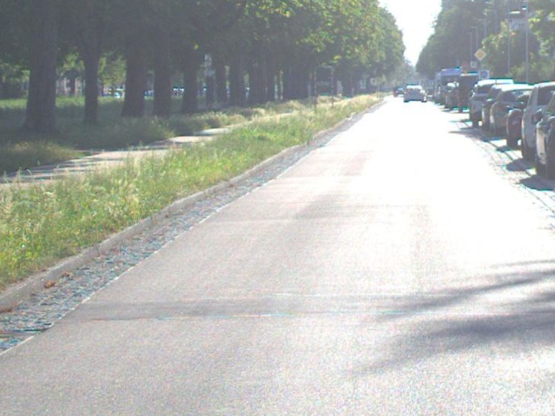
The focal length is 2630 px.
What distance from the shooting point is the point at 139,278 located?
70.6 feet

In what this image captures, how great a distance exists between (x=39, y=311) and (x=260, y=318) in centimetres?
222

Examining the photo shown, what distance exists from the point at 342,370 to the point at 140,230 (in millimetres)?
13032

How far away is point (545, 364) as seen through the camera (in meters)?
14.1

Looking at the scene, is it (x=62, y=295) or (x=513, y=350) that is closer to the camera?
(x=513, y=350)

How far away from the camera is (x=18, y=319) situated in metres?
18.1

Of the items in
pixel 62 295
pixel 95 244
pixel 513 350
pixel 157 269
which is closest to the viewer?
pixel 513 350

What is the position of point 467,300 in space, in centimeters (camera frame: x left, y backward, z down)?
(-134, -1851, 65)

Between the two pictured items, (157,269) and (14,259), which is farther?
(157,269)

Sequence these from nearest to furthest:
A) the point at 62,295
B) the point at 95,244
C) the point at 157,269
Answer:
the point at 62,295
the point at 157,269
the point at 95,244

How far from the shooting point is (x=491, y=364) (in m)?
14.1

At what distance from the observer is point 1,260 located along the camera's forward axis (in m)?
21.4

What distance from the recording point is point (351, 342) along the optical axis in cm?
1541

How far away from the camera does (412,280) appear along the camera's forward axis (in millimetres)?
20377

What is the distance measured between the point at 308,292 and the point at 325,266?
2.45 metres

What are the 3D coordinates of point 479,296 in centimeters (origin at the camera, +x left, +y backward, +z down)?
(-145, -1892, 64)

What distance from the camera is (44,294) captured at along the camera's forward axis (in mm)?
19578

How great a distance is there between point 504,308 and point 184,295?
276 cm

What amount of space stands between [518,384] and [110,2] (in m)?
51.4

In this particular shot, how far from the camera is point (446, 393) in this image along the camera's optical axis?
1270cm

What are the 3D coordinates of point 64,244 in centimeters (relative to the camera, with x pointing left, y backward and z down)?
(180, -2242, 30)

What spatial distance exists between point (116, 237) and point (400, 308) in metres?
7.57

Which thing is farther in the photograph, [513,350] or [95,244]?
[95,244]
